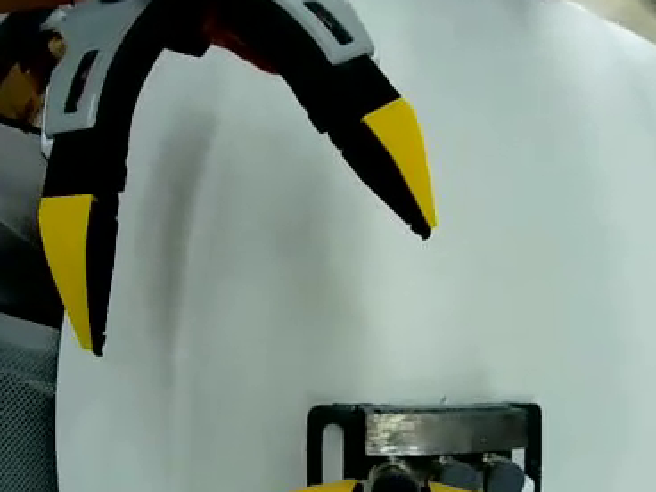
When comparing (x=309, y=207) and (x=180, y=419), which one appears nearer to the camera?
(x=180, y=419)

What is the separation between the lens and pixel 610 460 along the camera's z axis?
166mm

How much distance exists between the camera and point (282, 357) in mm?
206

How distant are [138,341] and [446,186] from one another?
0.23 meters

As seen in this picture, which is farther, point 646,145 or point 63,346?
point 646,145

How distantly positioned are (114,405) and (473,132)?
1.036 feet

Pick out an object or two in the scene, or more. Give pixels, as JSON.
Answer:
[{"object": "stopper", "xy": [391, 491]}]

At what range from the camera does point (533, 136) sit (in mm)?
267

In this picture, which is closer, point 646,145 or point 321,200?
point 321,200

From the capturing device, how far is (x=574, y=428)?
0.18 m

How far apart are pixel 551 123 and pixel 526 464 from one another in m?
0.27

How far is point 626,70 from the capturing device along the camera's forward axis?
323 mm

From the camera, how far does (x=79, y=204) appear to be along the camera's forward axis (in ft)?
0.30

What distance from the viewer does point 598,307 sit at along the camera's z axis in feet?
0.69

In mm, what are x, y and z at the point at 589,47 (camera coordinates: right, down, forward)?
(300, -260, 334)

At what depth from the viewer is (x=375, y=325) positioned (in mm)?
211

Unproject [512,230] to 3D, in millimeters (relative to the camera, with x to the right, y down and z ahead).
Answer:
(123, -13, 233)

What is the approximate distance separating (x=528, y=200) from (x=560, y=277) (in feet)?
0.20
